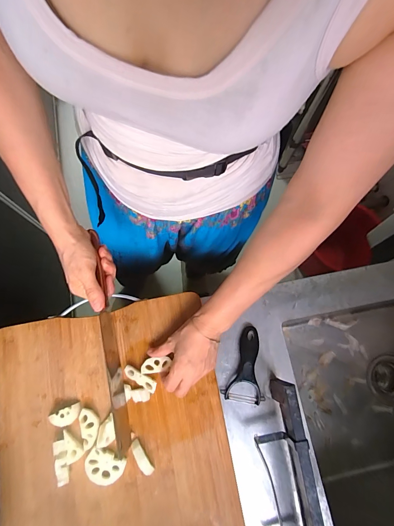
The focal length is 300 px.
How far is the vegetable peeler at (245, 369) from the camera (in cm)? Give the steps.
Opposite edges: (253, 326), (239, 402)
True size ≈ 12.8 cm
Size in pixels = √((253 − 239)² + (402 − 326)²) = 77 px
Depth = focal length × true size ÷ size in pixels = 300 × 12.8 ÷ 77 = 49.9 cm
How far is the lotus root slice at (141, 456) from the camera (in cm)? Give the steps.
Opposite edges: (132, 440), (151, 474)
True size ≈ 5.8 cm
Size in pixels = √((151 − 132)² + (474 − 440)²) = 39 px
Depth = focal length × true size ÷ size in pixels = 300 × 5.8 ÷ 39 = 44.6 cm
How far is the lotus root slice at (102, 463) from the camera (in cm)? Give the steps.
Opposite edges: (86, 456), (121, 476)
True size ≈ 5.9 cm
Size in pixels = √((121 − 86)² + (476 − 456)²) = 40 px
Depth = focal length × true size ÷ size in pixels = 300 × 5.9 ÷ 40 = 44.2 cm
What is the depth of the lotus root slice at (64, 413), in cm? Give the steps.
Opposite edges: (49, 422), (80, 408)
True size ≈ 5.3 cm
Size in pixels = √((80 − 49)² + (422 − 408)²) = 34 px
Depth = focal length × true size ÷ size in pixels = 300 × 5.3 ÷ 34 = 46.8 cm
